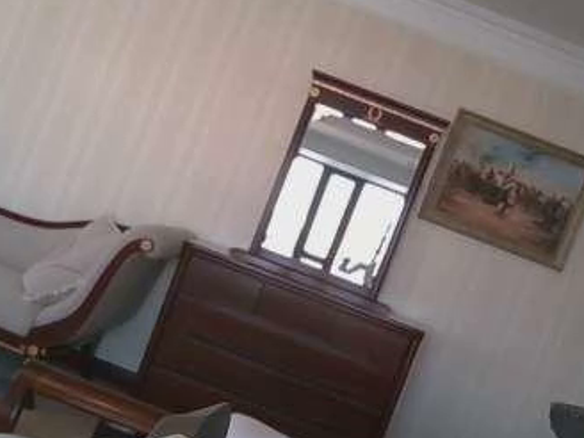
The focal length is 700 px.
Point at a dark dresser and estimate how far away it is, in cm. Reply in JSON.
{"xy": [305, 358], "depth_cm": 319.6}
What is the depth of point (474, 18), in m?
3.605
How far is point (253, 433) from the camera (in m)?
1.668
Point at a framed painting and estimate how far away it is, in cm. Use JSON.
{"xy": [511, 189], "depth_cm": 365.1}
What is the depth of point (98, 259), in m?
2.958
